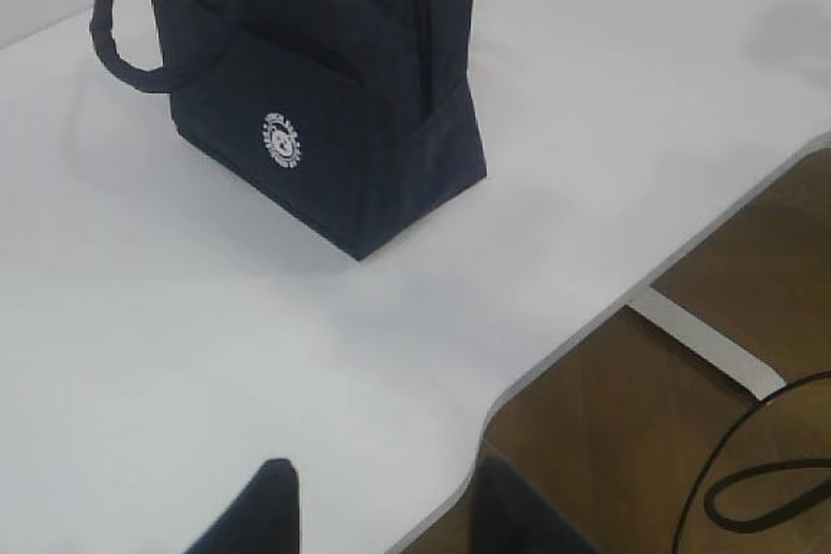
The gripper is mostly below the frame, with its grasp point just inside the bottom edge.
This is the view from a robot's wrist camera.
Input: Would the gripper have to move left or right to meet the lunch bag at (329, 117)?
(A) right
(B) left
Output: (B) left
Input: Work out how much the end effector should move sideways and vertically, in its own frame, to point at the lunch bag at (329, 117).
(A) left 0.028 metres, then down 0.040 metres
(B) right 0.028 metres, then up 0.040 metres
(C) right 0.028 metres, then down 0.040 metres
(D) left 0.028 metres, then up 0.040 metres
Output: (D) left 0.028 metres, then up 0.040 metres
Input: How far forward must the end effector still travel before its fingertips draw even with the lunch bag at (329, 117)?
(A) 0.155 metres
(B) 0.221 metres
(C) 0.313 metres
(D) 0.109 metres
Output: (C) 0.313 metres
